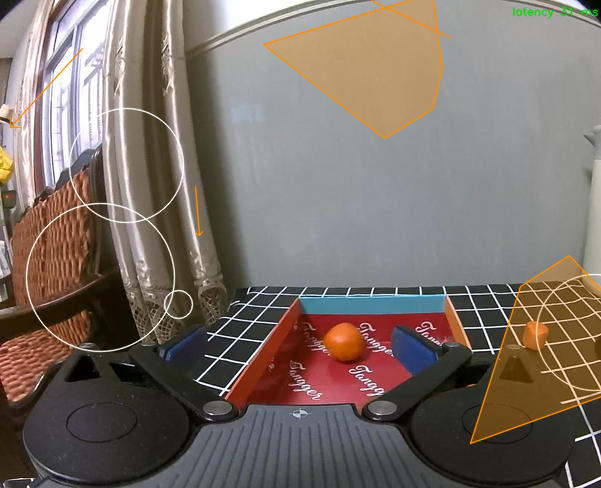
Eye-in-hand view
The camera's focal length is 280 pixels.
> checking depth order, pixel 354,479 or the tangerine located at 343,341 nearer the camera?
pixel 354,479
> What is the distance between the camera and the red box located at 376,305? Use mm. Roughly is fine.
291 millimetres
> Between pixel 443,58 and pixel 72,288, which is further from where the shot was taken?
pixel 72,288
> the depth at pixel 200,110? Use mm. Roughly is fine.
524 millimetres
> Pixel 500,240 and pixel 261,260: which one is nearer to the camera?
pixel 500,240
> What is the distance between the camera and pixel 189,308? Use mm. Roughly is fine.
556 millimetres
